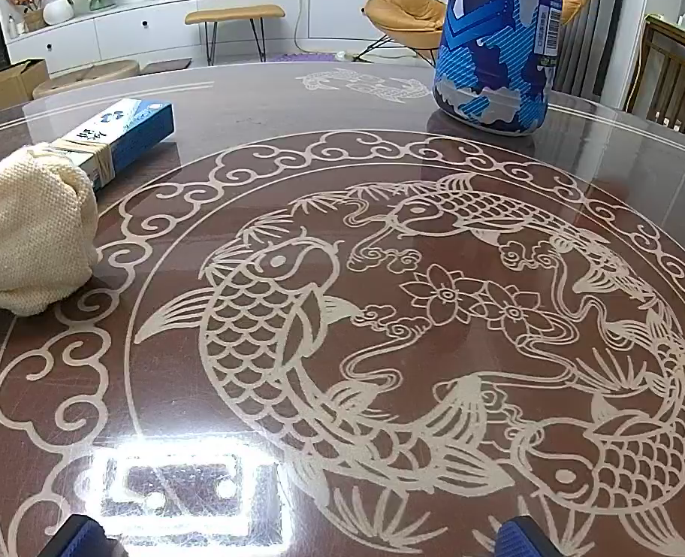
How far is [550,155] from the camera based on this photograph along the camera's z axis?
31.5 cm

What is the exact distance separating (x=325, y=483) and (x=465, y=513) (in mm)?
42

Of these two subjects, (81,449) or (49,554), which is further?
(81,449)

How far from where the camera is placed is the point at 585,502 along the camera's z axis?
12.0cm

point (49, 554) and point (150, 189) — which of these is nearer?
point (49, 554)

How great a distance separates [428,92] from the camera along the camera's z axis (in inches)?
15.26

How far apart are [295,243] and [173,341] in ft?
0.24

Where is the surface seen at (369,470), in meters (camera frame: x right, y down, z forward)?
(0.009, 0.056, 0.126)

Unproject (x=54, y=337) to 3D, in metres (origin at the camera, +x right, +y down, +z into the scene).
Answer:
(-0.115, 0.019, 0.158)

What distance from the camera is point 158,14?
205.2 centimetres

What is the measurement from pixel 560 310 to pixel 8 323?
241mm

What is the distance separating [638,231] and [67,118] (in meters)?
0.46

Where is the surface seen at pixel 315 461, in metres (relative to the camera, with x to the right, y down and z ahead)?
(-0.008, 0.053, 0.127)

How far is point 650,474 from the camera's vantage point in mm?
128

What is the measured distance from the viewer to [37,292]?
158 mm

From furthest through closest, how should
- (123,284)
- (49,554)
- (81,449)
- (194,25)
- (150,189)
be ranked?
(194,25)
(150,189)
(123,284)
(81,449)
(49,554)

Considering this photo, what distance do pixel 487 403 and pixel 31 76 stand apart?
2.73 metres

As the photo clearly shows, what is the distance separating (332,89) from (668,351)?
12.50 inches

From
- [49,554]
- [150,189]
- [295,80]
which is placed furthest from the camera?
[295,80]

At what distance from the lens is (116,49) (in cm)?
210.6

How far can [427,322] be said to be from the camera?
0.569 ft

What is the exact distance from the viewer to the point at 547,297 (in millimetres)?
191

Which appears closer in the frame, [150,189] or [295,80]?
[150,189]
